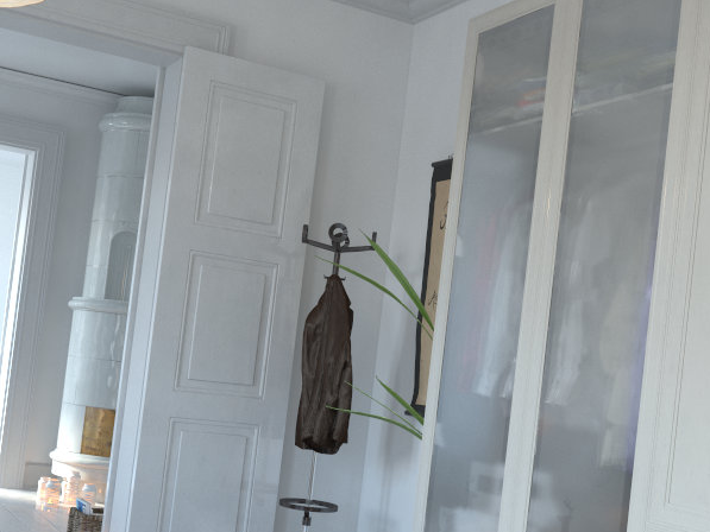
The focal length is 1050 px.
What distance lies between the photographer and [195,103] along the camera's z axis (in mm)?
4534

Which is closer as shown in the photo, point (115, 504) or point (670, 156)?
point (670, 156)

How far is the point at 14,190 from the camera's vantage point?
11.0m

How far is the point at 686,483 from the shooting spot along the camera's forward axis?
2288 mm

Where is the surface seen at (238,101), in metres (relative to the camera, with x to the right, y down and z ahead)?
(-0.51, -0.71, 4.63)

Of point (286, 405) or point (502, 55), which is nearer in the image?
point (286, 405)

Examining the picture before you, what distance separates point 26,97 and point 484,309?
362 centimetres

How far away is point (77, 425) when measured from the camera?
684 cm

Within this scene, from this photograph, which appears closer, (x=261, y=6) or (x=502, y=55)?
(x=261, y=6)

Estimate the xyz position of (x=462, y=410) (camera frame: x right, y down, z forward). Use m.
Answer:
(0.58, 0.78, 5.66)

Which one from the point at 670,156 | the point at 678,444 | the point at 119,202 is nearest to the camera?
the point at 678,444

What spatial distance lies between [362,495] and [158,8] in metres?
2.38

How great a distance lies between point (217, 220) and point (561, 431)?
196 centimetres

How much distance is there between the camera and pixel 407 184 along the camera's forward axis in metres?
5.01

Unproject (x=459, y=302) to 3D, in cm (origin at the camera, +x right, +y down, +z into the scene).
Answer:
(58, 20, 592)

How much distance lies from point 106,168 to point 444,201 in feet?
10.7

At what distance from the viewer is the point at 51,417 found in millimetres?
7234

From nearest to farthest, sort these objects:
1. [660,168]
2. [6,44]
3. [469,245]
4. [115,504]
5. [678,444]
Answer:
1. [678,444]
2. [115,504]
3. [660,168]
4. [469,245]
5. [6,44]

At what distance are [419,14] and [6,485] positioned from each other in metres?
4.24

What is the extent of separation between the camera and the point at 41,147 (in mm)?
7233

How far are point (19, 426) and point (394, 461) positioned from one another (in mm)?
3406

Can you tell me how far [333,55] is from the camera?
496cm

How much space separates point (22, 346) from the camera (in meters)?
7.11
